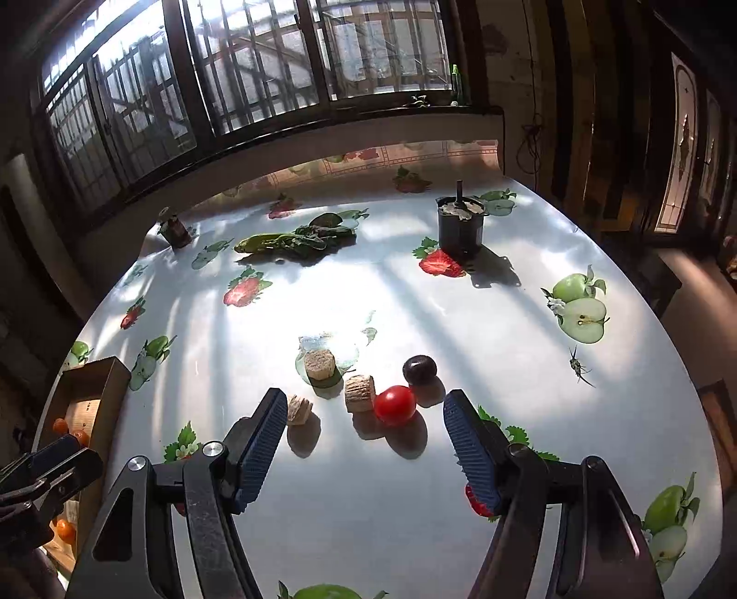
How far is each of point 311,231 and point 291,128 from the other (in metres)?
0.888

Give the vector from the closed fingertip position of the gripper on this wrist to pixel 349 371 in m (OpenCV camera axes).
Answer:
(-0.013, 0.009, 0.112)

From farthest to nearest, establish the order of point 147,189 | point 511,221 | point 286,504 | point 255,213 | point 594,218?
point 147,189, point 594,218, point 255,213, point 511,221, point 286,504

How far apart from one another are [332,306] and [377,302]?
0.048m

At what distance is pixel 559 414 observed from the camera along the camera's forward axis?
0.173 meters

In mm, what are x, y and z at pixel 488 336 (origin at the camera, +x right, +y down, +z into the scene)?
(113, 17, 240)

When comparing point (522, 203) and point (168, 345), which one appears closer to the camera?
point (168, 345)

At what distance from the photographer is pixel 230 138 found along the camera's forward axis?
1.036m

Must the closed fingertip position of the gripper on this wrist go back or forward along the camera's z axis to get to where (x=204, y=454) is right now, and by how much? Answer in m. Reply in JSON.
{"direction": "back", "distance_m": 0.062}

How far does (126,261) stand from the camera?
4.129 ft

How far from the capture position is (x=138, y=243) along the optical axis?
3.937 ft

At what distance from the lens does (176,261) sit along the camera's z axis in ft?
1.593

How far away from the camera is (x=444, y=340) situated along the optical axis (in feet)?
0.810

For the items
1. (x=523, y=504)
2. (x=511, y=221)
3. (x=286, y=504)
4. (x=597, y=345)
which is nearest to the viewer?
(x=523, y=504)

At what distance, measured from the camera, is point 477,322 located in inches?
9.94

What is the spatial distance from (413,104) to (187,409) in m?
1.249

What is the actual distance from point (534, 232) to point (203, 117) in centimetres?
144.6

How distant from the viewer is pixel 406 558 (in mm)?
129

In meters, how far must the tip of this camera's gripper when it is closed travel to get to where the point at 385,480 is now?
0.087

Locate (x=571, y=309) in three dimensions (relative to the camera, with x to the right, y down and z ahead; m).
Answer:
(0.214, -0.009, 0.235)

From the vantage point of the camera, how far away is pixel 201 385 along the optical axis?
253 mm

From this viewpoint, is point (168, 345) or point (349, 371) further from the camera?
point (168, 345)

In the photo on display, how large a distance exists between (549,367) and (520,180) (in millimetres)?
1285

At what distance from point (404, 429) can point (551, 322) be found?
7.00 inches

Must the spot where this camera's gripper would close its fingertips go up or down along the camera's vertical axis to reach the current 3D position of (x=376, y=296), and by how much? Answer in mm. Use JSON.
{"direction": "up", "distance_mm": 59}

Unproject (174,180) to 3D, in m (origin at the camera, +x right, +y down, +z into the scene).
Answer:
(-0.903, -0.655, 1.009)

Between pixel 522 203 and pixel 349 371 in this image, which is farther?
pixel 522 203
